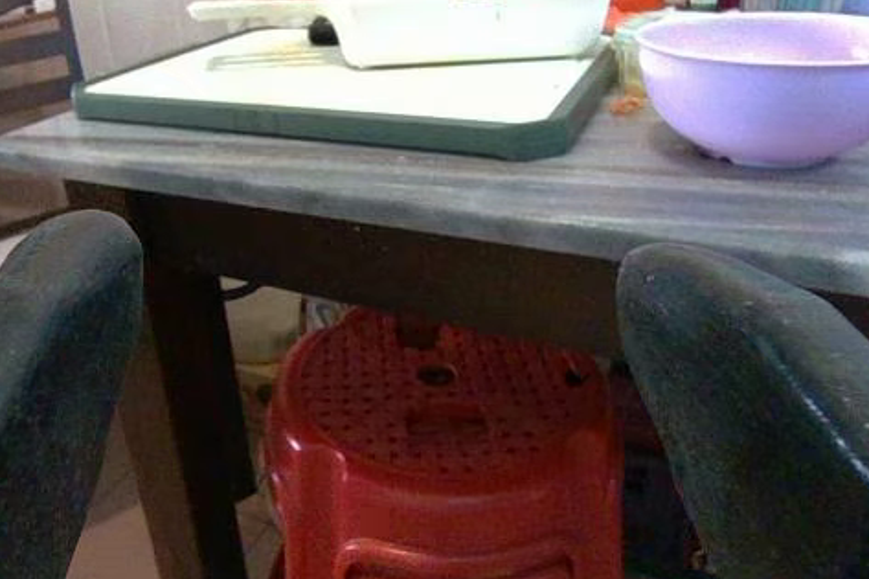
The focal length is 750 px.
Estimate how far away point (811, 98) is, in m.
0.344
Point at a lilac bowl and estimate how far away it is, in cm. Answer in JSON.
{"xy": [774, 89], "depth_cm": 34.7}
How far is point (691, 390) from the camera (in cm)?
8.2
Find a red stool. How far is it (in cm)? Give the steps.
Location: (447, 471)
Opposite edges: (270, 481), (620, 481)
Apparent size = 620 - 270 = 350 px
True size ≈ 29.3 cm
Depth = focal length · true size / apparent size = 750 · 29.3 / 350 = 62.8 cm
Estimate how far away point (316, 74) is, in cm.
57.9
